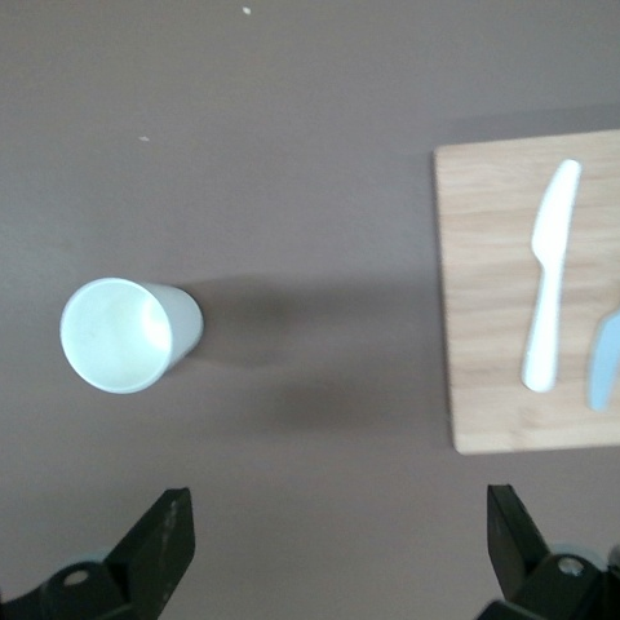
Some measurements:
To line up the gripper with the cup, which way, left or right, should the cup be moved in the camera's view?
Right.

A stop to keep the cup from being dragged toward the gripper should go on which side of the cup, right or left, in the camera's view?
Right.

